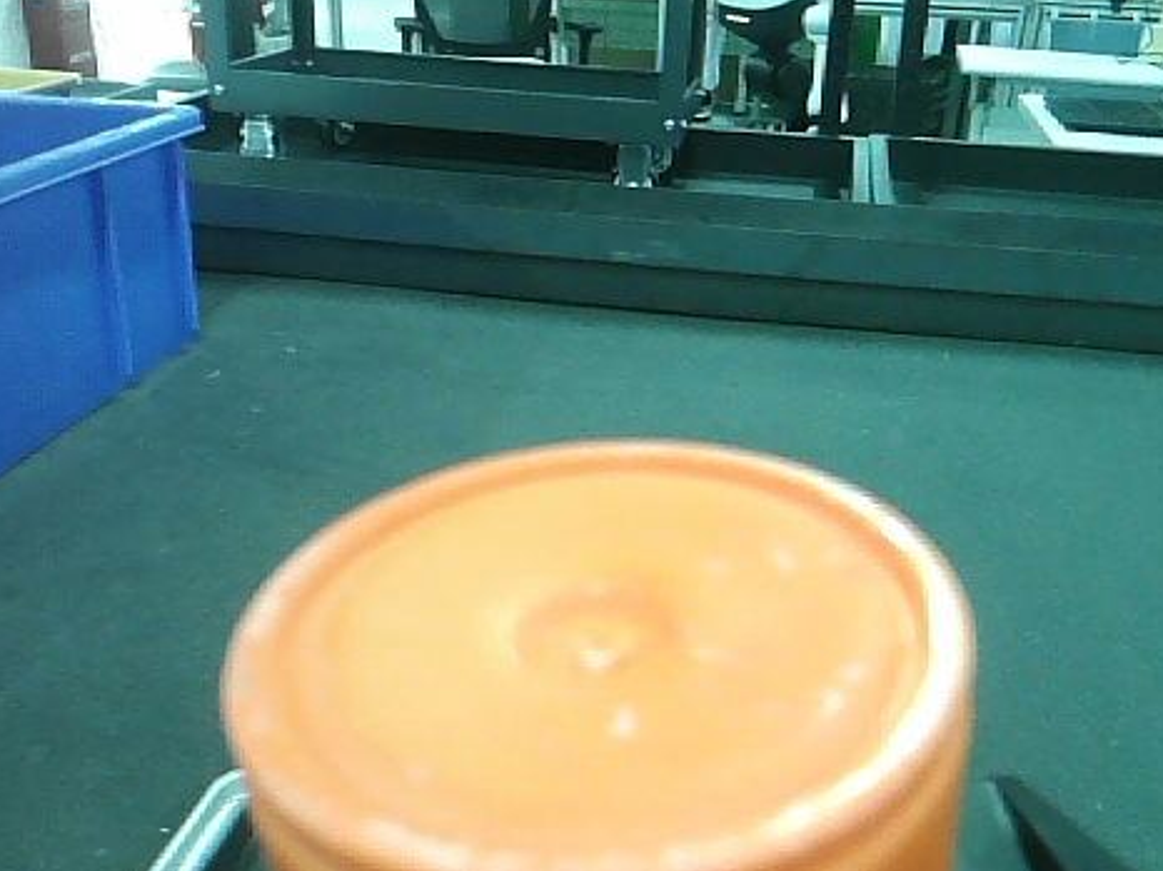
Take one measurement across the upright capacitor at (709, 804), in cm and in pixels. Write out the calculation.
Physical size ≈ 4.2 cm
Edges: (253, 804), (959, 804)
Apparent size = 959 - 253 = 706 px
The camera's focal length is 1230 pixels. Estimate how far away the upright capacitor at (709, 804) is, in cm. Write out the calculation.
Distance from the camera = focal length · physical size / apparent size = 1230 · 4.2 / 706 = 7.3 cm
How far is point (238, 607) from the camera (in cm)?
63.8
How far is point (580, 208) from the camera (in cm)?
116.7
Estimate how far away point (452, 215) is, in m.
1.09
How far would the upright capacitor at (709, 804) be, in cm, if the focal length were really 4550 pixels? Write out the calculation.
Distance from the camera = focal length · physical size / apparent size = 4550 · 4.2 / 706 = 27.1 cm
